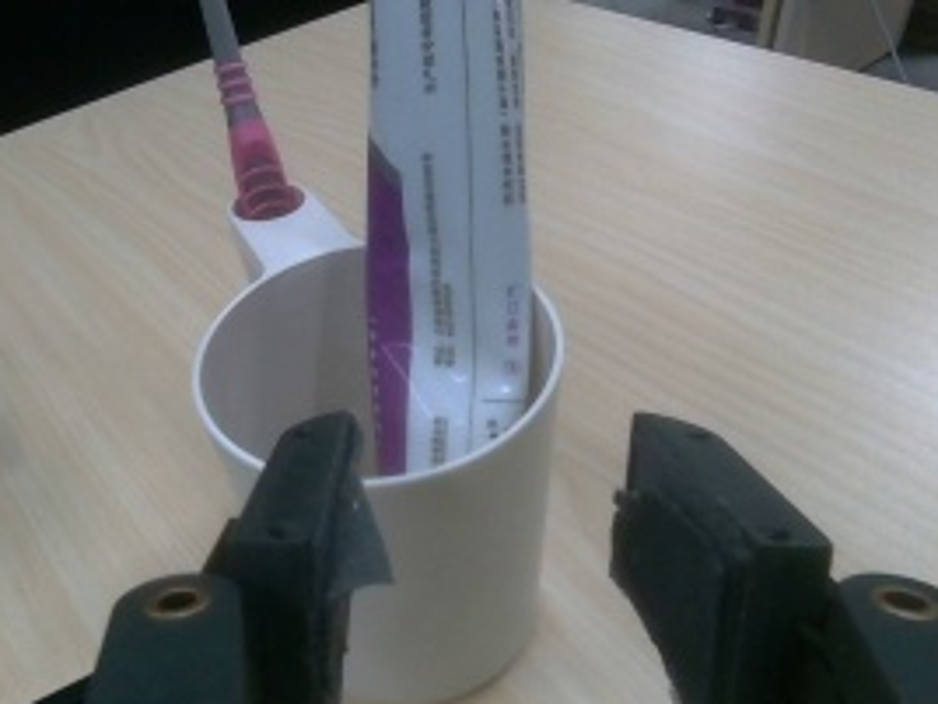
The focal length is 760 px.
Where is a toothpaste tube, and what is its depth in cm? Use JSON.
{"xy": [446, 166], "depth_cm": 14.8}
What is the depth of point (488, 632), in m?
0.183
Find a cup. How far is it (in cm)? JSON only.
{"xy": [442, 625], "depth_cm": 17.2}
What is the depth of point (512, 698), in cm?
20.2
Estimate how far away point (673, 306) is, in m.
0.309
